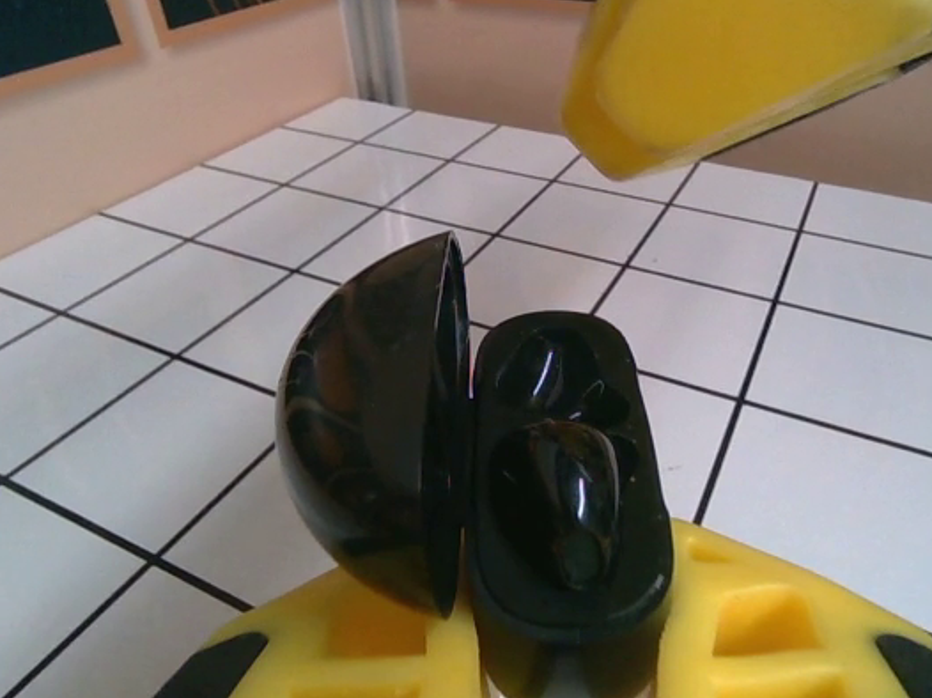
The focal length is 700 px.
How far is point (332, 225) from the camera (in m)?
0.52
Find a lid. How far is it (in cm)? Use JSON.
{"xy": [371, 397], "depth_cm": 6.7}
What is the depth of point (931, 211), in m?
0.54
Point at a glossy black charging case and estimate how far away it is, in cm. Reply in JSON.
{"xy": [528, 461], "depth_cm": 6.7}
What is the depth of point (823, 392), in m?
0.37
